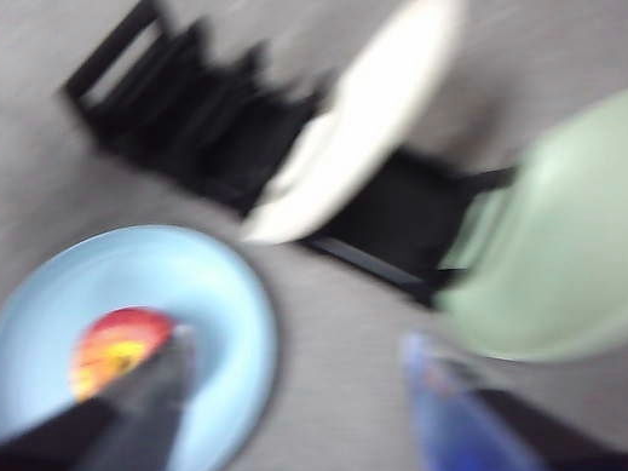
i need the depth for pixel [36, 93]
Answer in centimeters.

50.7

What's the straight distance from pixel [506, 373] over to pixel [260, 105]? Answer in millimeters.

292

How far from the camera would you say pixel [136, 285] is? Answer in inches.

16.5

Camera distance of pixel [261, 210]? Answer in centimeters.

33.7

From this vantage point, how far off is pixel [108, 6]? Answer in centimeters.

55.0

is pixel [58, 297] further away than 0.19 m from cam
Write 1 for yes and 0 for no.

1

